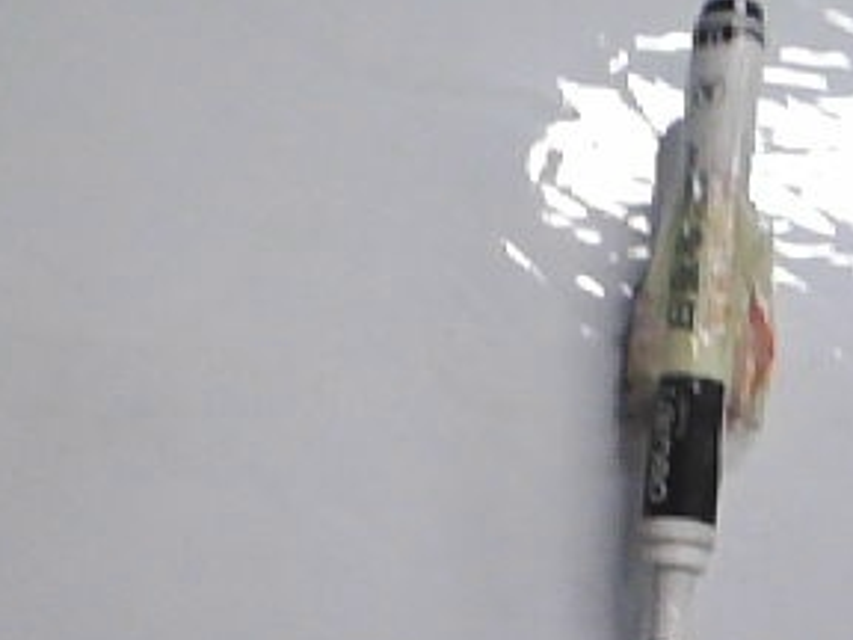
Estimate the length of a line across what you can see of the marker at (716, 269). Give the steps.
Actual span ≈ 12.1 cm
Edge pixels: (651, 596), (763, 35)
Span in pixels = √((763 - 651)² + (596 - 35)²) = 572 px
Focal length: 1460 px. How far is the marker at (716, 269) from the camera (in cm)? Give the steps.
Depth = focal length × actual span / span in pixels = 1460 × 12.1 / 572 = 30.9 cm
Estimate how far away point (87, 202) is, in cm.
30.1
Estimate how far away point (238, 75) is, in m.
0.313
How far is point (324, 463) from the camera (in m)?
0.292
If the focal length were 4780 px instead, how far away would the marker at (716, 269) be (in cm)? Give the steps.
Depth = focal length × actual span / span in pixels = 4780 × 12.1 / 572 = 101.1 cm
